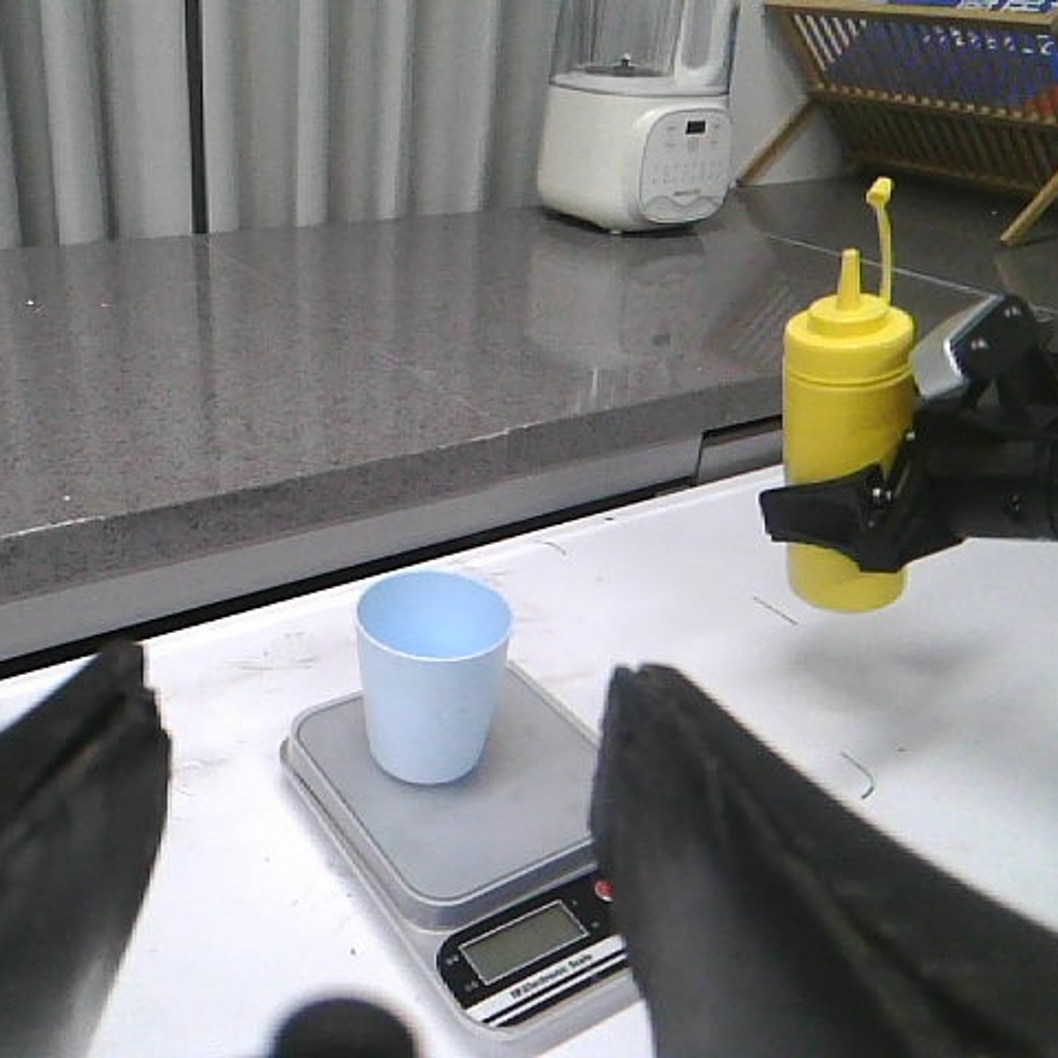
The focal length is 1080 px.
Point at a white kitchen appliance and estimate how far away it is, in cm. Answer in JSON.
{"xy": [638, 137], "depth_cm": 127.2}
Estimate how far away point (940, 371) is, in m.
0.511
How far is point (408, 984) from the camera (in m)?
0.465
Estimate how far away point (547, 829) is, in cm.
50.6
